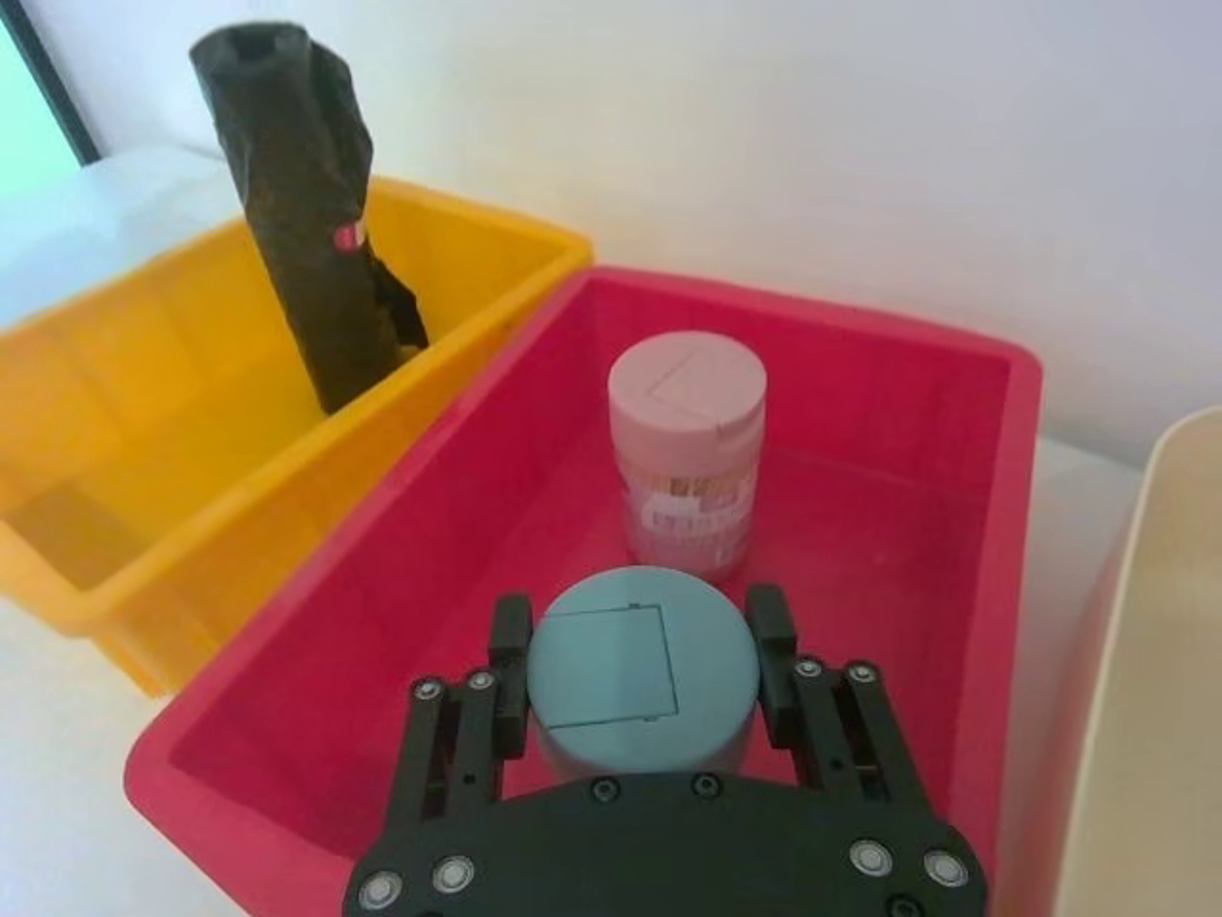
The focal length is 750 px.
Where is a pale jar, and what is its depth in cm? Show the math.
Position in the image: (688, 455)
Edges: (615, 455), (760, 455)
Size in the image = 760 - 615 = 145 px
Actual size ~ 4.5 cm
Distance from the camera = focal length * actual size / size in the image = 750 * 4.5 / 145 = 23.3 cm
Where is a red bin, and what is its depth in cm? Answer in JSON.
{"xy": [917, 409], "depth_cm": 27.5}
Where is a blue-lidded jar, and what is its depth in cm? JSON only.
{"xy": [631, 673], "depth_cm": 15.4}
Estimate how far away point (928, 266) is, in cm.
31.9
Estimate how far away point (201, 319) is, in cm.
35.8
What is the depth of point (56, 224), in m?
0.530
